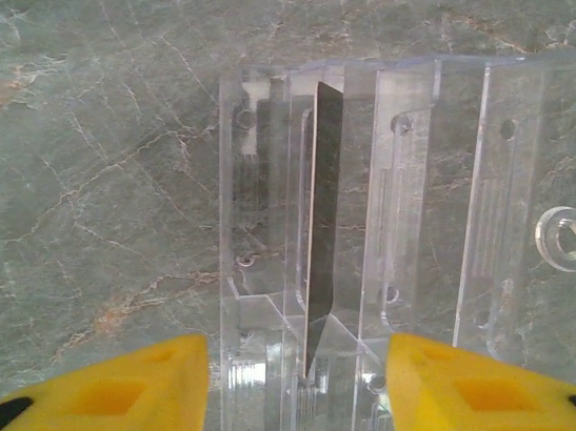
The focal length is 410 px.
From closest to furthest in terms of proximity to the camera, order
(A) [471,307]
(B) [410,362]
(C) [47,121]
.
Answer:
(B) [410,362] < (C) [47,121] < (A) [471,307]

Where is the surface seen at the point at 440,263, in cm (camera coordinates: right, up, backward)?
(7.7, -2.4, -20.6)

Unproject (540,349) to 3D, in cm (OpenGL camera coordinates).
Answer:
(14.3, -7.6, -23.1)

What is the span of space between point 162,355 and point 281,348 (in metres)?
0.13

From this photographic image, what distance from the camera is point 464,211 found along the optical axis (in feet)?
0.66

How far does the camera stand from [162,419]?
6.4cm

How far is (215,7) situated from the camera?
0.16 metres

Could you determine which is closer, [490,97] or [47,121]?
[47,121]

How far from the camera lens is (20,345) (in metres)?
0.18

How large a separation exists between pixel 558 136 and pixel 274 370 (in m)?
0.18

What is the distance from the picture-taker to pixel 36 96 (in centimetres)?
15.7

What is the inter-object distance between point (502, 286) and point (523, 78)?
10.7 cm

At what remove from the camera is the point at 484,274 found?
21.3cm

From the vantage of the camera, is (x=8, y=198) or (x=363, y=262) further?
(x=363, y=262)

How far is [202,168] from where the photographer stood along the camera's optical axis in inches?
6.89

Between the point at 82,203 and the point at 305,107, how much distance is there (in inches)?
3.99

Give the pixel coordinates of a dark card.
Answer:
(323, 222)

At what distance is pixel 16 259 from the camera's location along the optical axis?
0.561 feet
